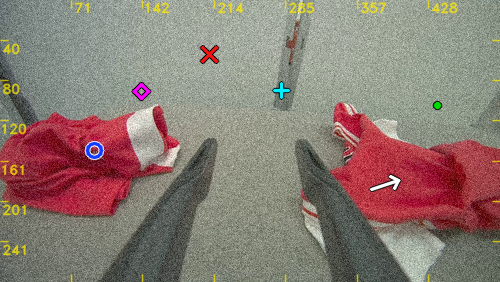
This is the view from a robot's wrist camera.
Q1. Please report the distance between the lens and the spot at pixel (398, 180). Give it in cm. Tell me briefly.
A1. Approximately 19.3 centimetres.

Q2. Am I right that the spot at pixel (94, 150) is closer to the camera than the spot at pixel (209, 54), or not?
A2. Yes

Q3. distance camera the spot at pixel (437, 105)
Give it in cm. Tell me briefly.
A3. Approximately 79.0 centimetres.

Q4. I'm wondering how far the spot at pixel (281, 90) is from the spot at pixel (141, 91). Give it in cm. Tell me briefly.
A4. I get 52.7 centimetres.

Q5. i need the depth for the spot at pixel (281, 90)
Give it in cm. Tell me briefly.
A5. I'd say 73.5 centimetres.

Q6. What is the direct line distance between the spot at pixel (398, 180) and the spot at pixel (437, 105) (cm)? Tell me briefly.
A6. Just about 90.8 centimetres.

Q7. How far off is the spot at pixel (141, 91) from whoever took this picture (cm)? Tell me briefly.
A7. Depth: 70.3 centimetres.

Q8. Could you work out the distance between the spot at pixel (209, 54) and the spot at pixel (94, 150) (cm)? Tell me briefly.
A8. I'd say 54.3 centimetres.

